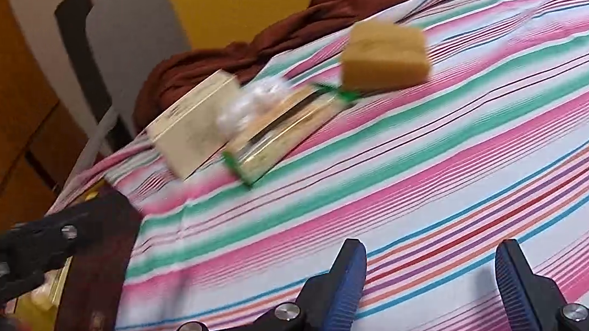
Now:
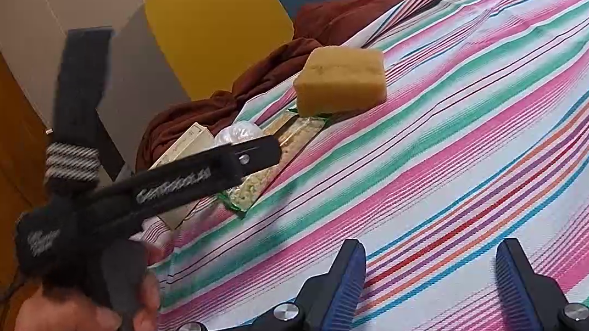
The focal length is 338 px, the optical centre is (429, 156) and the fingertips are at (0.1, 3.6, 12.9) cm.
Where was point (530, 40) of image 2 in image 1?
[573, 47]
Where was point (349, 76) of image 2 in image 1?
[396, 54]
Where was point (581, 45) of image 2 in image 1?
out of view
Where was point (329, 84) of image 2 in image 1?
[377, 61]
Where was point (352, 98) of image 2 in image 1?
[396, 75]
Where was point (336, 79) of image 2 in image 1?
[384, 57]
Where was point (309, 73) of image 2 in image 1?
[356, 47]
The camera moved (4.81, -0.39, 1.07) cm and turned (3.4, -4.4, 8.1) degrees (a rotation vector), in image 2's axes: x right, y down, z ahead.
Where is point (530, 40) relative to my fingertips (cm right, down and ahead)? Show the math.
Same point in image 1: (573, 47)
Lens distortion: too large to triangulate
Estimated depth ≈ 23.5 cm
Right of the camera ≈ 7.6 cm
Down from the camera ≈ -8.7 cm
Offset = (right, down, depth) - fingertips = (7.6, -8.7, 23.5) - (0.1, 3.6, 12.9) = (7.5, -12.3, 10.6) cm
Between the fingers? no
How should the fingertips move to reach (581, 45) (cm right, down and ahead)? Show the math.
Same point in image 1: out of view, so can't triangulate
Estimated depth ≈ 20.3 cm
Right of the camera ≈ 10.2 cm
Down from the camera ≈ -7.5 cm
Offset = (right, down, depth) - fingertips = (10.2, -7.5, 20.3) - (0.1, 3.6, 12.9) = (10.1, -11.1, 7.4) cm
Between the fingers? no
